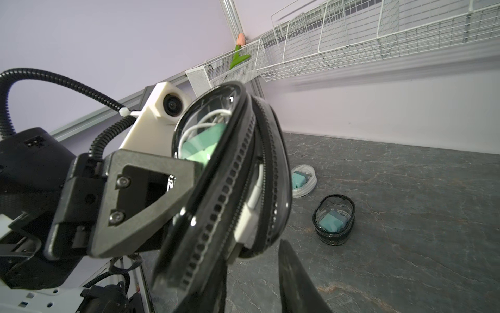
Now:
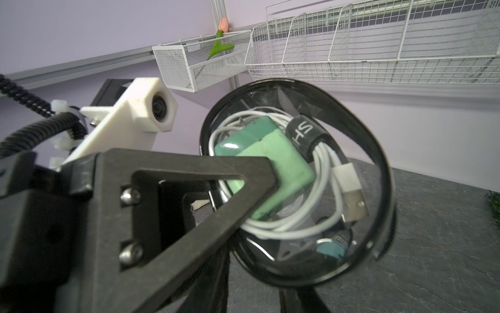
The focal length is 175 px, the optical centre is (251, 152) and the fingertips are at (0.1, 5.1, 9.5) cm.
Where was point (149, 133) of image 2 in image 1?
[169, 125]
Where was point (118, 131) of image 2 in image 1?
[147, 128]
